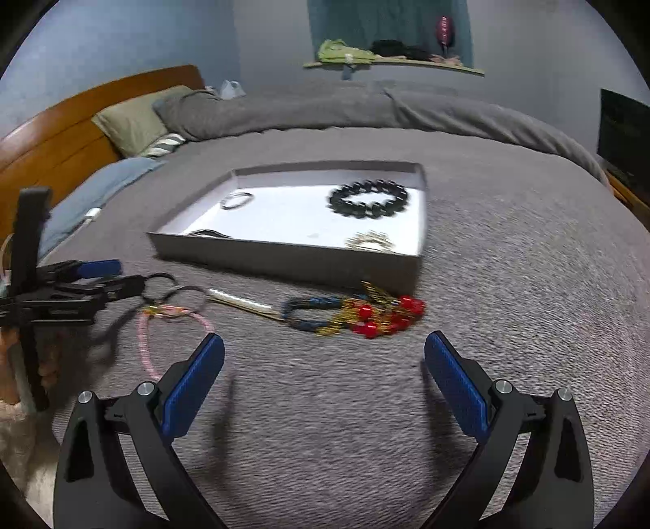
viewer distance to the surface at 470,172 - 0.338 m
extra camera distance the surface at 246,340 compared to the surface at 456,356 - 0.066 m
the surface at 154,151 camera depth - 0.859 m
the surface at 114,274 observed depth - 0.216 m
